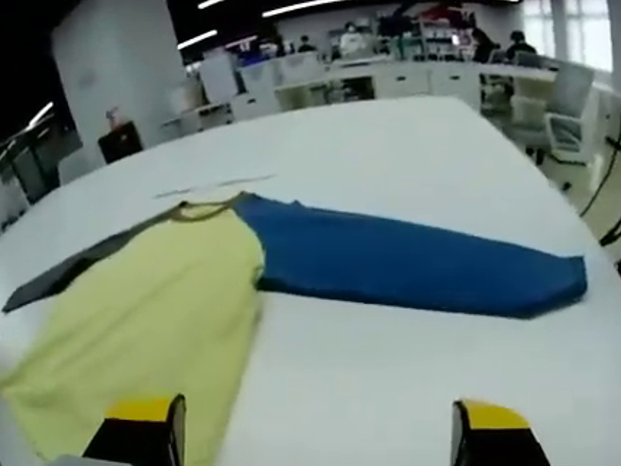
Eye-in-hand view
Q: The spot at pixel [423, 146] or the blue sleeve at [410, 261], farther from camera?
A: the spot at pixel [423, 146]
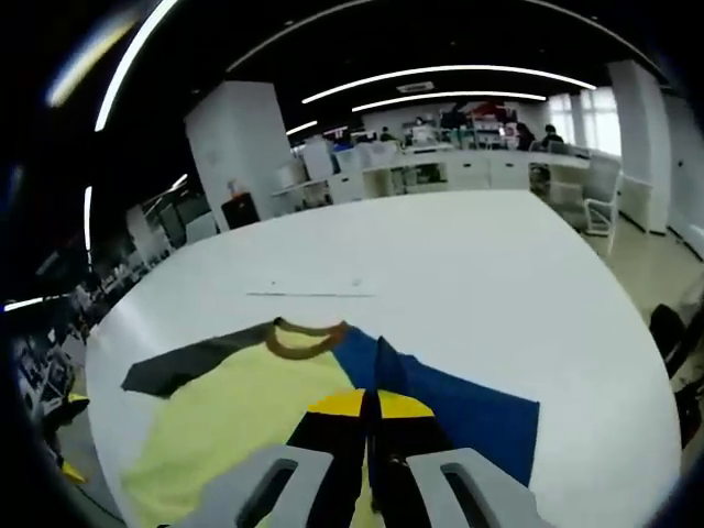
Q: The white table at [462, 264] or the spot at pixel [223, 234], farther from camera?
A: the spot at pixel [223, 234]
